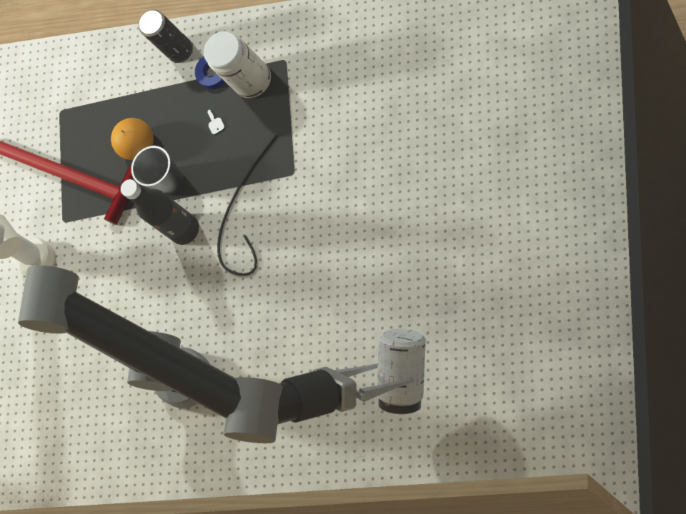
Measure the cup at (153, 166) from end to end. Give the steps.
Actual size ~ 9.9 cm
Opposite edges: (134, 157), (183, 182)
Apparent size = sqrt((183 - 134)**2 + (182 - 157)**2) = 55 px
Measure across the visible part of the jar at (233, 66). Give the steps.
Actual size ~ 7.3 cm
Opposite edges: (222, 78), (251, 50)
Apparent size = sqrt((251 - 222)**2 + (78 - 50)**2) = 40 px
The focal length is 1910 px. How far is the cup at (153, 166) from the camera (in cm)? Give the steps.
Distance from the camera = focal length * actual size / apparent size = 1910 * 9.9 / 55 = 343.8 cm
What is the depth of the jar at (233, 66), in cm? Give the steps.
Distance from the camera = focal length * actual size / apparent size = 1910 * 7.3 / 40 = 348.6 cm
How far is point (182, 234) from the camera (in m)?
3.424
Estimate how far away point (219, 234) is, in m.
3.438
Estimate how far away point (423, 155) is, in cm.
335.3
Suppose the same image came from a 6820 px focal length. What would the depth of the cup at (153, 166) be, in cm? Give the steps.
Distance from the camera = focal length * actual size / apparent size = 6820 * 9.9 / 55 = 1227.6 cm
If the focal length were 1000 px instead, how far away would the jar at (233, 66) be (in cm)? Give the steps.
Distance from the camera = focal length * actual size / apparent size = 1000 * 7.3 / 40 = 182.5 cm
